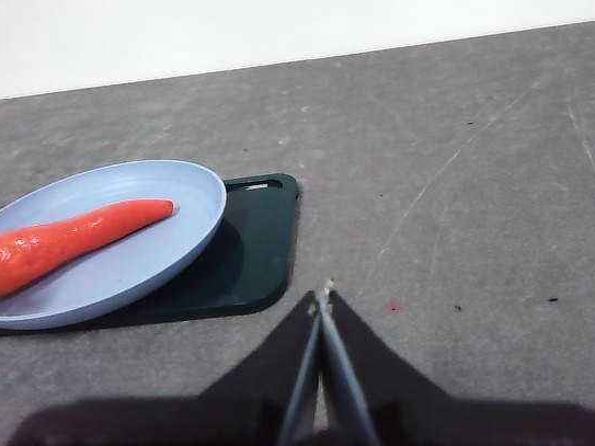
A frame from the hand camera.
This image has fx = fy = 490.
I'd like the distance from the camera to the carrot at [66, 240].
35.2 cm.

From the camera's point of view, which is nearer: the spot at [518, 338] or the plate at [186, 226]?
The spot at [518, 338].

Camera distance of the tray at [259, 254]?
34.7 cm.

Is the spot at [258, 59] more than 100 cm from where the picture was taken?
No.

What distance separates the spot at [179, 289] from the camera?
32.9 cm.

